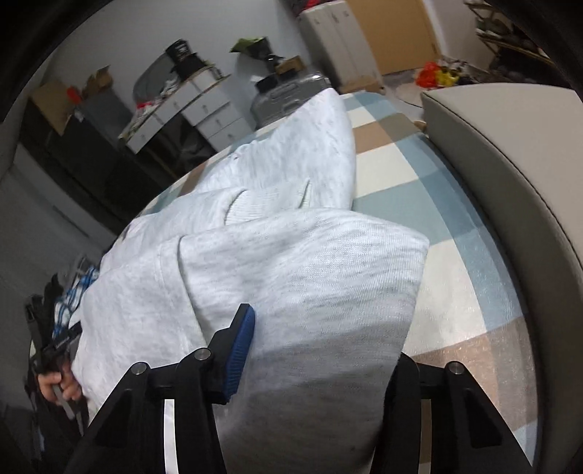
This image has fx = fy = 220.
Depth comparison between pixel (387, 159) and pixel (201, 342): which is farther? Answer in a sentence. Measured from the camera, the farther of pixel (387, 159) and pixel (201, 342) is pixel (387, 159).
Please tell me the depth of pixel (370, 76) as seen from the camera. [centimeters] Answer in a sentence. The distance between the lens and pixel (370, 76) is 109.5 centimetres.
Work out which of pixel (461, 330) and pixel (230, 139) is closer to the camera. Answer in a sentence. In this photo, of pixel (461, 330) and pixel (230, 139), the one closer to the camera is pixel (461, 330).
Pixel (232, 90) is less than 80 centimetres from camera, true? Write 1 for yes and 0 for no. 0
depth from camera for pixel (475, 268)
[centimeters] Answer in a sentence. The distance from the camera to pixel (475, 268) is 11.0 centimetres.
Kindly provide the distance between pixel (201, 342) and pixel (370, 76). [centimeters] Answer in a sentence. The distance of pixel (201, 342) from pixel (370, 76) is about 163.4 centimetres.
